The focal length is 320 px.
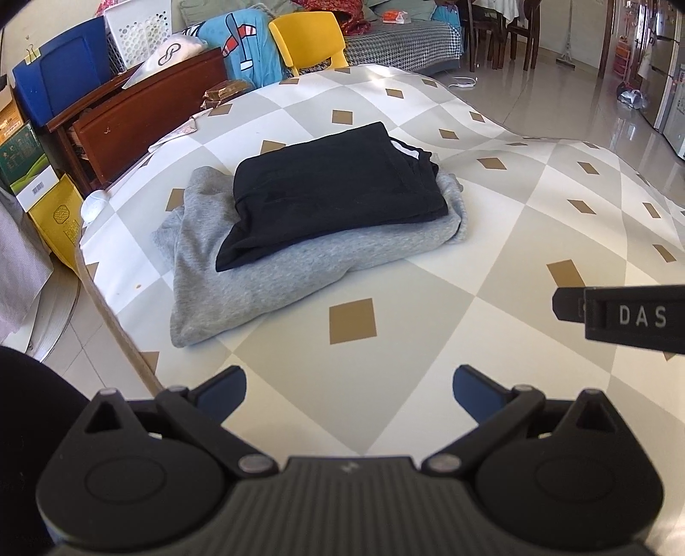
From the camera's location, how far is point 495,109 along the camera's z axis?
1313mm

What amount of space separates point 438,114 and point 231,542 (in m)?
0.859

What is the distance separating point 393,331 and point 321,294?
85 millimetres

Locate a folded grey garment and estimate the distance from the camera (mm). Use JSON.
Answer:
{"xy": [266, 273], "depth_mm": 308}

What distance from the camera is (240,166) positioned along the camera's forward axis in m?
0.409

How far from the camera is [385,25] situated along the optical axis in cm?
120.0

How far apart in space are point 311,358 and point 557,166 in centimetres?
56.2

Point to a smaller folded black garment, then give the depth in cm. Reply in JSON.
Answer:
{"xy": [334, 192], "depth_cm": 35.0}

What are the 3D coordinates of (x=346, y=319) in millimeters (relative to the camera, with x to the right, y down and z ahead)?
(-2, 24, 305)

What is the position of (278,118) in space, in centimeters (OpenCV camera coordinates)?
(-14.0, -35.1, 55.3)

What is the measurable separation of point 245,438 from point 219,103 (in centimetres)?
73.8

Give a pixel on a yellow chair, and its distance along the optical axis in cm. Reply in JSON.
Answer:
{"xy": [308, 41], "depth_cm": 68.5}

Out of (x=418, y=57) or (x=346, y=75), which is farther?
(x=418, y=57)

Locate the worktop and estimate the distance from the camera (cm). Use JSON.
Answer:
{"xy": [428, 299], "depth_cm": 31.1}

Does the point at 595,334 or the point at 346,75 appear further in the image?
the point at 346,75

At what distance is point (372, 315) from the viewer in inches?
12.01

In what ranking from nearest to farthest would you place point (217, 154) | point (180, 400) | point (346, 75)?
point (180, 400), point (217, 154), point (346, 75)

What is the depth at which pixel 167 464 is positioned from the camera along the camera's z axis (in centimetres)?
5.3

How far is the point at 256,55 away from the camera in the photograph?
625mm

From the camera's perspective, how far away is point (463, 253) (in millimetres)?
344

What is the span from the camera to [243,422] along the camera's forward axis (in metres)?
0.255
